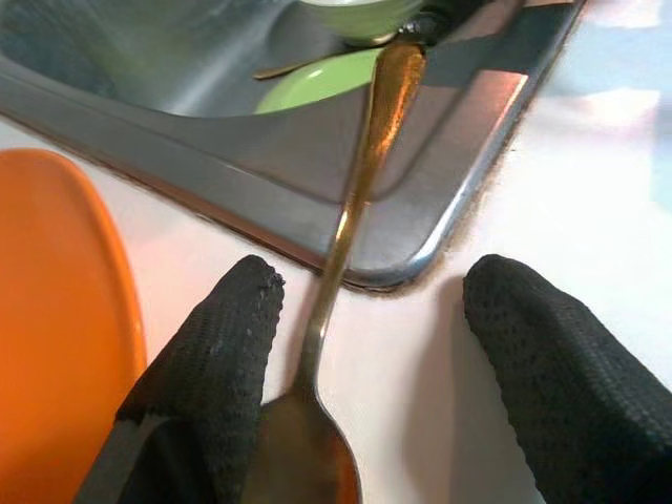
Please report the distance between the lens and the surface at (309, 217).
13.3 cm.
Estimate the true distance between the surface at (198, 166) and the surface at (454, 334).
11.3 cm.
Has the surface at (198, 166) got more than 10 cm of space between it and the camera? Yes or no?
Yes.
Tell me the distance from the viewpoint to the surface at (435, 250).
11.9 cm.
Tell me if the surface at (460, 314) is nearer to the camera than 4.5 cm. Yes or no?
No.
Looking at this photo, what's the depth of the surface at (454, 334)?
10.7 cm.
